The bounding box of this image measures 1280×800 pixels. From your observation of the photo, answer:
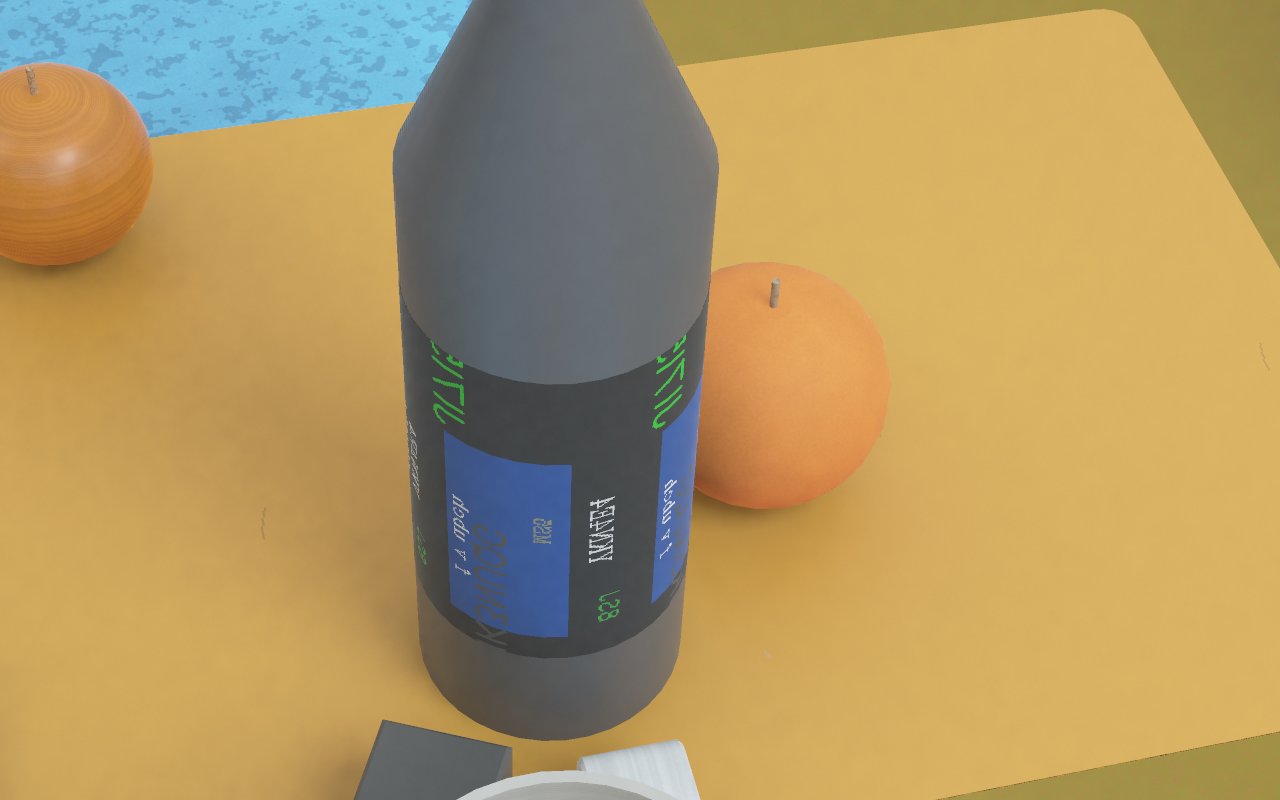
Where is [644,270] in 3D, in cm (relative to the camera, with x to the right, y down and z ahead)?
(0.1, -2.9, 54.1)

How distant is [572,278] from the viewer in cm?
53.4

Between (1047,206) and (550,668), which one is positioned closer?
(550,668)

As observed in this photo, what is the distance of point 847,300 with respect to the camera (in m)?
0.70

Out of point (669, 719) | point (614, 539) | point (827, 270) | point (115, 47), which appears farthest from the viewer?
point (115, 47)

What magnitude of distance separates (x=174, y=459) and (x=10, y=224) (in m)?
0.09

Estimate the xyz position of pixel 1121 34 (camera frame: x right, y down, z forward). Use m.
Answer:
(0.178, -0.135, 0.886)

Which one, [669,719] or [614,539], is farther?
[669,719]

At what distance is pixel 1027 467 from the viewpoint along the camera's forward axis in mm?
746

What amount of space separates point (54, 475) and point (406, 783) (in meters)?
0.18

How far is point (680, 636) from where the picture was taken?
0.69 meters

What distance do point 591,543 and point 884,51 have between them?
0.33 m

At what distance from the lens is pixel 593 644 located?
2.104 ft

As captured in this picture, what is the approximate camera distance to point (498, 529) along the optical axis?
605 mm

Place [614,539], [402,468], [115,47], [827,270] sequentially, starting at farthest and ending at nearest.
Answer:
[115,47]
[827,270]
[402,468]
[614,539]

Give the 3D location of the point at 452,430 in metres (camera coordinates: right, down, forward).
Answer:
(-0.046, 0.007, 0.586)

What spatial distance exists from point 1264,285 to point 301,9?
0.36 metres

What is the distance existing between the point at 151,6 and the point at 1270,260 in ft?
1.34

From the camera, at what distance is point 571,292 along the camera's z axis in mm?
538

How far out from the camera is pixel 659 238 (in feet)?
1.77

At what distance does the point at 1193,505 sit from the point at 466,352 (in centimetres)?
27.9

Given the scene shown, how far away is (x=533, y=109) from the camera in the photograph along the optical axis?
51.7 cm
